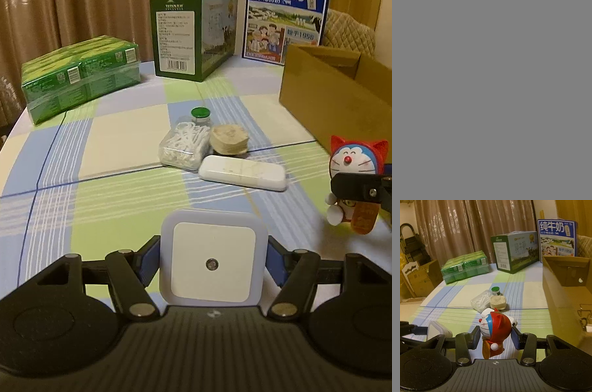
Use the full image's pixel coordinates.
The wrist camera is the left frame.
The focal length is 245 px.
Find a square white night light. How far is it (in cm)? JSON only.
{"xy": [212, 261], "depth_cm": 13.3}
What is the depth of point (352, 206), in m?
0.17
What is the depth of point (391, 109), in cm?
21.8
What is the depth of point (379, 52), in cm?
76.4
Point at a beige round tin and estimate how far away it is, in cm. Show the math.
Pixel: (229, 138)
Edge pixels: (210, 139), (248, 140)
Span in pixels = sqrt((248 - 210)^2 + (140 - 139)^2) = 38 px
Actual span: about 5.2 cm
Depth = focal length * actual span / span in pixels = 245 * 5.2 / 38 = 33.5 cm
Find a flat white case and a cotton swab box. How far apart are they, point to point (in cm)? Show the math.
Flat white case: at (242, 177), depth: about 30.0 cm
Cotton swab box: at (184, 146), depth: about 32.0 cm
Offset across the image: about 8.4 cm
Depth offset = 32.0 - 30.0 = 2.0 cm
Straight-line distance = sqrt(offset across the image^2 + depth offset^2) = sqrt(8.4^2 + 2.0^2) = 8.6 cm
